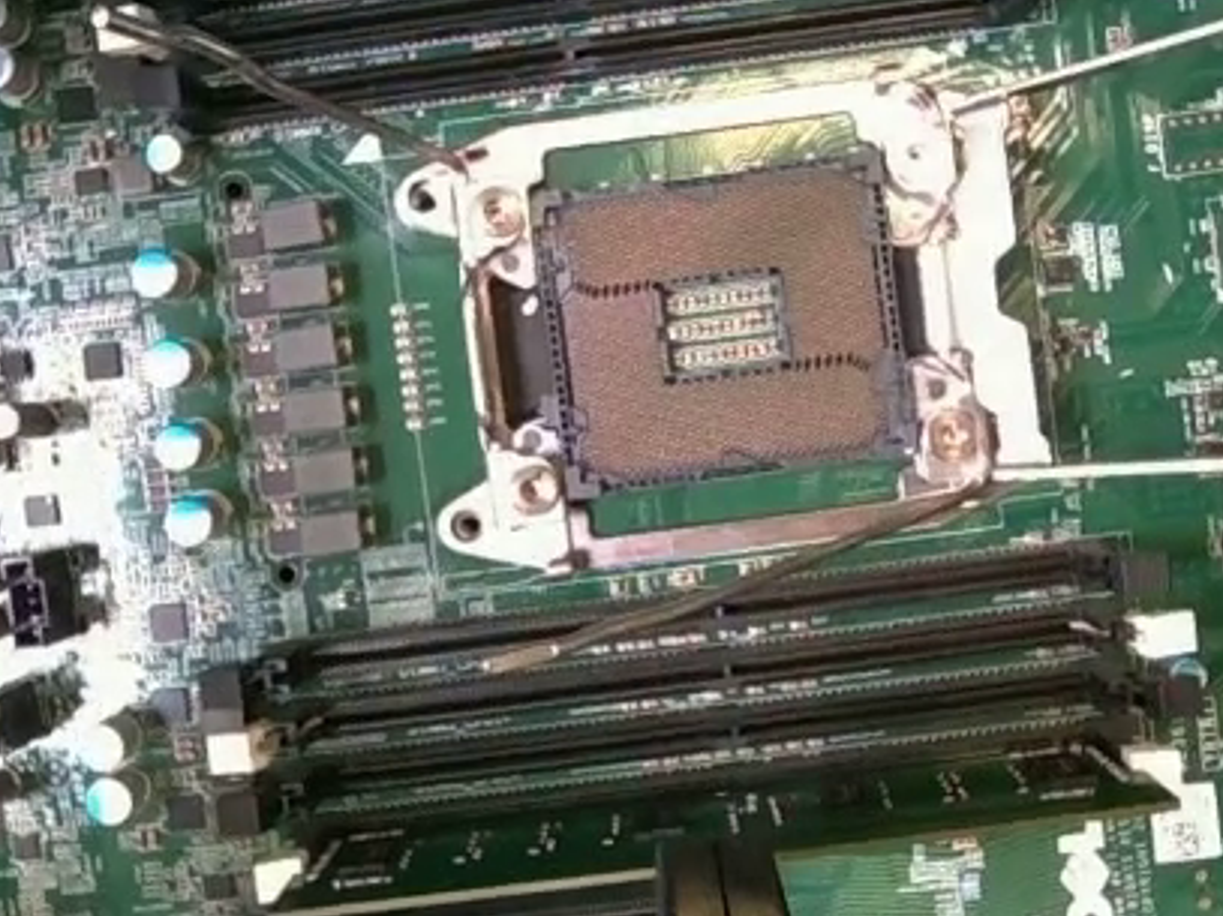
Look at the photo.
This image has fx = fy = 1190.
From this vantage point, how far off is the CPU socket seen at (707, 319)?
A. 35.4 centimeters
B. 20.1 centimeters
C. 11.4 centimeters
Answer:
B.
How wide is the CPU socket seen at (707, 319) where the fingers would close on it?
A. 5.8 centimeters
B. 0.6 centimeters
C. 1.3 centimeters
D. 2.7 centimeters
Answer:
A.
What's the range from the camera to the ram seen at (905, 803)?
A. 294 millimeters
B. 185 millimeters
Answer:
B.
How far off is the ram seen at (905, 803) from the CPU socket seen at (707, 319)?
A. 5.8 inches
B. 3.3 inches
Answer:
B.
